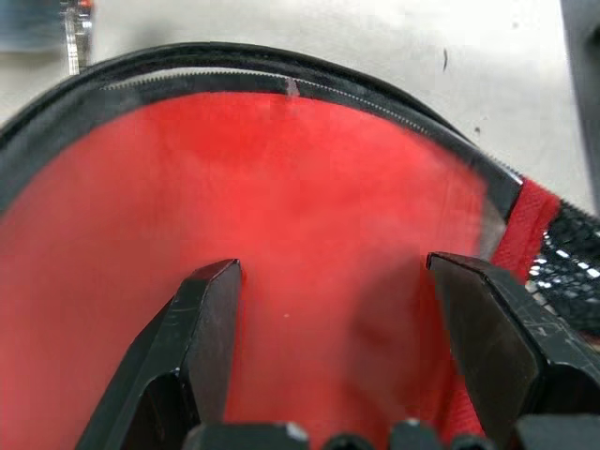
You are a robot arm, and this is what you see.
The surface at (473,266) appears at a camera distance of 8.4 cm.
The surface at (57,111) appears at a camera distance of 10.8 cm.
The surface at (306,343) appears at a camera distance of 10.0 cm.
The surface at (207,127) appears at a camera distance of 11.7 cm.
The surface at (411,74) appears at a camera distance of 16.0 cm.
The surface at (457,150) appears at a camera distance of 12.2 cm.
